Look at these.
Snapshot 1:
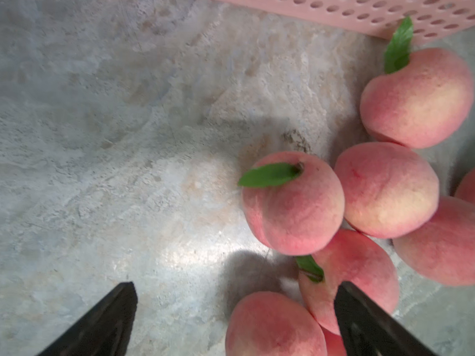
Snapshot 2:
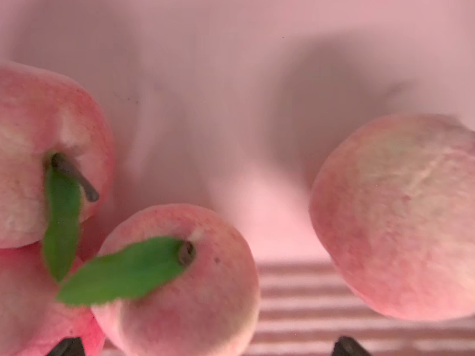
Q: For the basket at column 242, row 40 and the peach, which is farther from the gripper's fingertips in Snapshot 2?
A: The basket.
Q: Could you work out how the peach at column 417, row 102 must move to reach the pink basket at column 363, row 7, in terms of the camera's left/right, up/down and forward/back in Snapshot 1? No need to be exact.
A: Left 34mm, up 71mm and forward 9mm.
